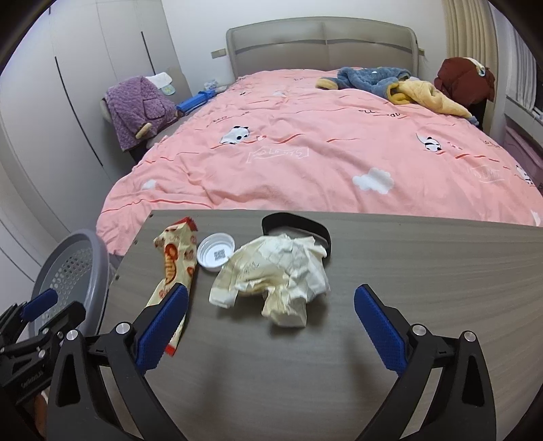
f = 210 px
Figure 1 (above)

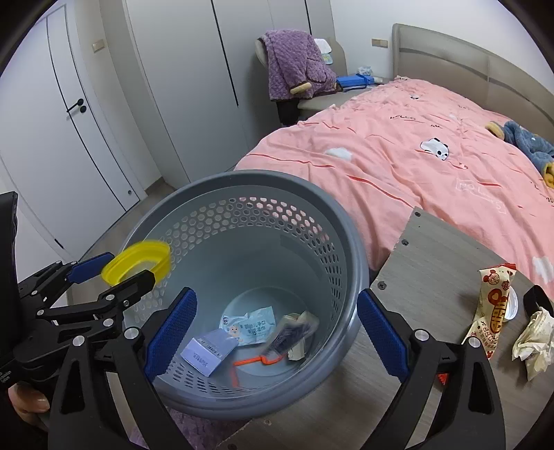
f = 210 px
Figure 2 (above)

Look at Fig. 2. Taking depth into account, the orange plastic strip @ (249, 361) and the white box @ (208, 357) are 15.2 cm apart.
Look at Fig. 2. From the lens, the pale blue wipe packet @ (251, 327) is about 34.6 cm away.
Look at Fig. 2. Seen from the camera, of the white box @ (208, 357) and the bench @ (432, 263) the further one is the white box.
